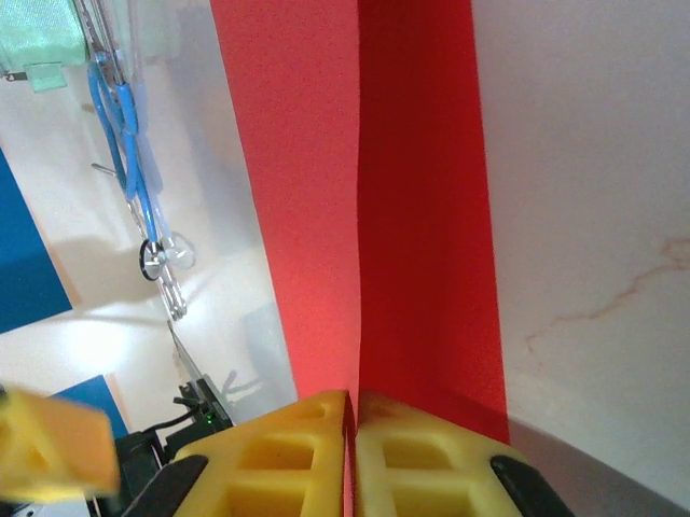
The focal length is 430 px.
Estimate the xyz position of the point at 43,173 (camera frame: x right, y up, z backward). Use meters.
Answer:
(-0.437, 0.124, -0.612)

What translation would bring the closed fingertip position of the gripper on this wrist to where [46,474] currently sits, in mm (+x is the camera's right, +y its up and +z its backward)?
(-81, -25, -19)

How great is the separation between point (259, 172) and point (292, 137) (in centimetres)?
3.1

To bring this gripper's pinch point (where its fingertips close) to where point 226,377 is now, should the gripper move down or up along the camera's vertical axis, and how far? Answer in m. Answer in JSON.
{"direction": "down", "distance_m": 0.075}

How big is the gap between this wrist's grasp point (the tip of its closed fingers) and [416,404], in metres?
0.016

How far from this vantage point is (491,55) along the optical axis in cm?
5.9

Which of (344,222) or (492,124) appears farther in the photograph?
(344,222)

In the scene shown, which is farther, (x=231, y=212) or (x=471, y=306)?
(x=231, y=212)

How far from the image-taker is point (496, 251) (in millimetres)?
70

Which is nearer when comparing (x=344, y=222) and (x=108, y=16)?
(x=344, y=222)

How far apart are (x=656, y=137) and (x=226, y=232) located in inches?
7.58

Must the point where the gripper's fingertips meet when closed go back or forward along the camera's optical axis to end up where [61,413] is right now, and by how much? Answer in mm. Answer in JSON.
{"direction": "forward", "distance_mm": 35}

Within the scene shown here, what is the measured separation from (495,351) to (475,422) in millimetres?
20

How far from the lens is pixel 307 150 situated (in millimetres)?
110

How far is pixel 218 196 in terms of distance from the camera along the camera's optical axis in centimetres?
20.7

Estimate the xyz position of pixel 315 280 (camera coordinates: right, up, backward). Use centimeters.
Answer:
(-0.9, -0.7, -13.2)

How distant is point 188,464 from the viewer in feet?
0.202

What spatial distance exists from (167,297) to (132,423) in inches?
13.53

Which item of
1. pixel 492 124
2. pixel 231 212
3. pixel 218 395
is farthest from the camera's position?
pixel 218 395

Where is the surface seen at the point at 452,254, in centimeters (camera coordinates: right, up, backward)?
(2.0, 0.1, -7.7)

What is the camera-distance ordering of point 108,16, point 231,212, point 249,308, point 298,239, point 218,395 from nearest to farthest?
point 298,239
point 231,212
point 249,308
point 108,16
point 218,395

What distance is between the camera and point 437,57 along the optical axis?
6.6cm

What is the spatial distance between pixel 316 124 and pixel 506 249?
5.6 cm

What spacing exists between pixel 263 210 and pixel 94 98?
0.427 meters

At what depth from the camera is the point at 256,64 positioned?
11.7 centimetres

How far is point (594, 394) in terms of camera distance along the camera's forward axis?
6.4 centimetres

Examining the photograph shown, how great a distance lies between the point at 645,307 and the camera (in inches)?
2.10
